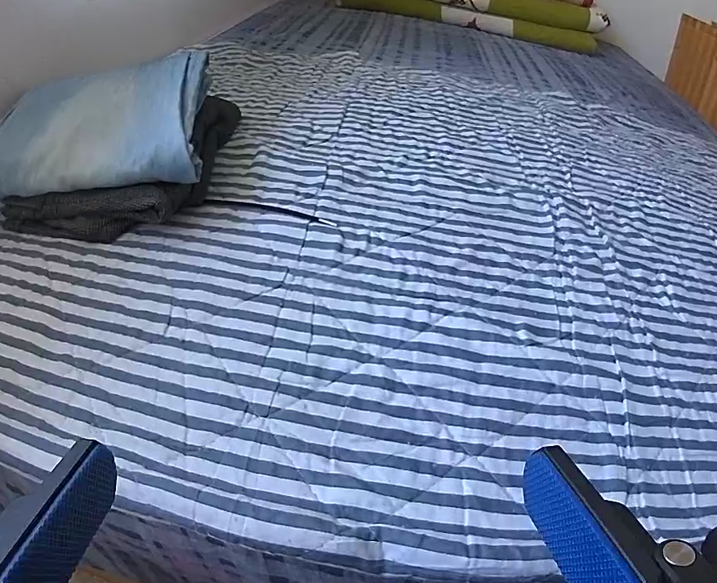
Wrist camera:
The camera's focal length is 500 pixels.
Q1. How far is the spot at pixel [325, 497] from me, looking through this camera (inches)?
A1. 13.5

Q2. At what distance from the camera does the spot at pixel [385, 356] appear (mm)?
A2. 447

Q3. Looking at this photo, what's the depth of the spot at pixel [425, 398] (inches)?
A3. 16.4

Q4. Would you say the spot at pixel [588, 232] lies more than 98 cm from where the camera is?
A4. No.

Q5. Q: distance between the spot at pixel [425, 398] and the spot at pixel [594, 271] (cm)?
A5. 30.4

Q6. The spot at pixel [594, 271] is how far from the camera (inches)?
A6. 22.4

